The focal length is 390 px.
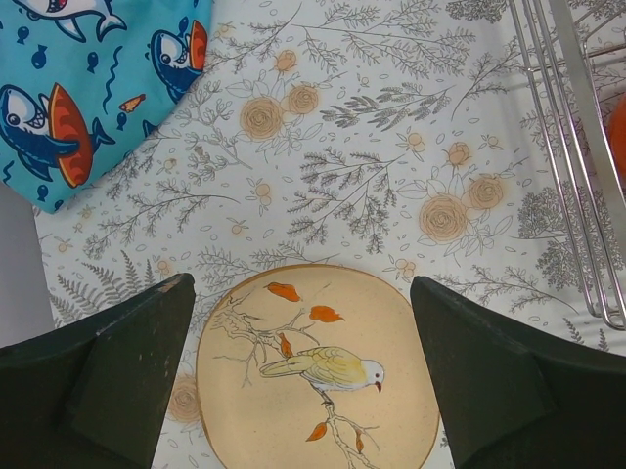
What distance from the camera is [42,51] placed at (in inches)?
11.53

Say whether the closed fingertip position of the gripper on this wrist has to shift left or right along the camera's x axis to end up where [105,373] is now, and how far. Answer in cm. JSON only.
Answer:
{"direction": "left", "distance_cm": 4.3}

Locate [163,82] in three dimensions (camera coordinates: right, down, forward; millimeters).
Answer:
(-127, -139, 341)

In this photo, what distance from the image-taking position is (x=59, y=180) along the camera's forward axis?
12.73 inches

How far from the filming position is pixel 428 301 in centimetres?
13.1

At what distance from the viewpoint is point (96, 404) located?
3.21 inches

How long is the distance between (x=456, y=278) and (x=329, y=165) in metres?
0.145

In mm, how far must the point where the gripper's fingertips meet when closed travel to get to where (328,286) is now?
171

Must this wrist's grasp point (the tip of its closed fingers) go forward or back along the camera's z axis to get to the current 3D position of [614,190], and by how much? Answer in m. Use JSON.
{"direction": "forward", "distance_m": 0.054}

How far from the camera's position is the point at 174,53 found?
13.53 inches

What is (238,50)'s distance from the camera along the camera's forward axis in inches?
13.81

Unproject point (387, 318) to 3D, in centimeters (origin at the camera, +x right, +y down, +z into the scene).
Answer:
(6.7, 6.5, 31.0)

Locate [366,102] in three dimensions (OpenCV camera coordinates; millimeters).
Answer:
(53, -119, 334)

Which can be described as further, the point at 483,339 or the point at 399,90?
the point at 399,90

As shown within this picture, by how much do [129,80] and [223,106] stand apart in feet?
0.266

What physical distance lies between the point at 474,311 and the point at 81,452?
9.9 cm

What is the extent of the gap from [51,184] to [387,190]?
0.940ft

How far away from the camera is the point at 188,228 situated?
1.159 ft

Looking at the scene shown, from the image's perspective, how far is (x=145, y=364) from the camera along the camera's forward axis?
10.6 cm

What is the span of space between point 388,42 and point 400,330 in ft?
0.808

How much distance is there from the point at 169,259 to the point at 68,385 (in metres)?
0.294

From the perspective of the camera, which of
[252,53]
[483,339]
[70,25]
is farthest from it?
[252,53]

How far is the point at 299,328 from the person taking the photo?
327 mm

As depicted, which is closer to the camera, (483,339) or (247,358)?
(483,339)

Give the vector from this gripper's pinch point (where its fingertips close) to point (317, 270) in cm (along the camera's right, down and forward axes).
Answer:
(1.1, 0.8, 16.0)

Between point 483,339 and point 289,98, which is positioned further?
point 289,98

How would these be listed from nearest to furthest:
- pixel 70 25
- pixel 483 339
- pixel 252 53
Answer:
pixel 483 339 → pixel 70 25 → pixel 252 53
